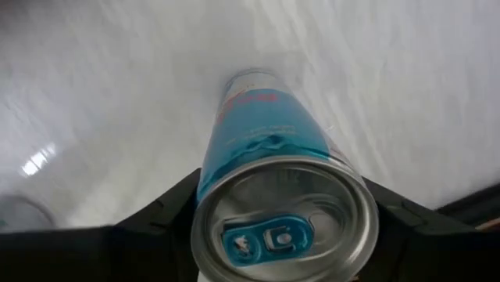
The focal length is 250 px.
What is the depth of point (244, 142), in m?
0.073
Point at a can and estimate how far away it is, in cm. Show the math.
Location: (285, 222)
Edges: (201, 175), (359, 175)
Apparent size = 359 - 201 = 158 px
True size ≈ 4.3 cm
Distance = focal length * true size / apparent size = 250 * 4.3 / 158 = 6.8 cm
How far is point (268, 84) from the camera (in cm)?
14.5
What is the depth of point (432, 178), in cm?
22.7
